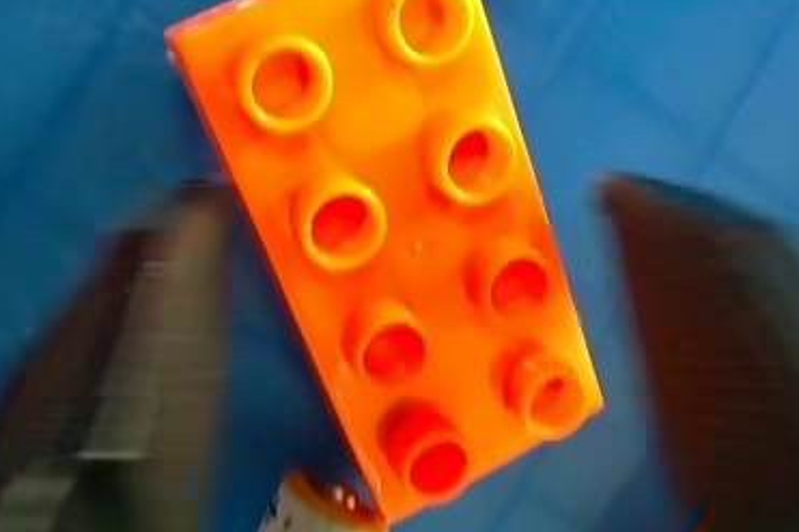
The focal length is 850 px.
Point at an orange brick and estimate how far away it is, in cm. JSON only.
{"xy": [399, 266], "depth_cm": 9.4}
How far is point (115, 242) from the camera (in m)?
0.09
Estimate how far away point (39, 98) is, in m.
0.11
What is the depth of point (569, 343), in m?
0.10
